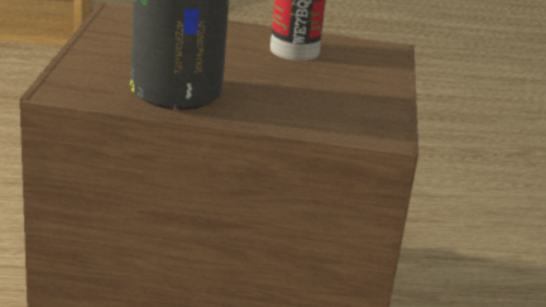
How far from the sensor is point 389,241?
754 mm

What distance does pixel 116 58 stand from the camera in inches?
32.45

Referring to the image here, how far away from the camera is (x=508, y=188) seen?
1.57 meters

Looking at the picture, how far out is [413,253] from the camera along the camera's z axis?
1.38 meters

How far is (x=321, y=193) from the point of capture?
74.2 centimetres

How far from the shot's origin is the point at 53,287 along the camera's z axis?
809mm

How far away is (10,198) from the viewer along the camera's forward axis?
1.40m
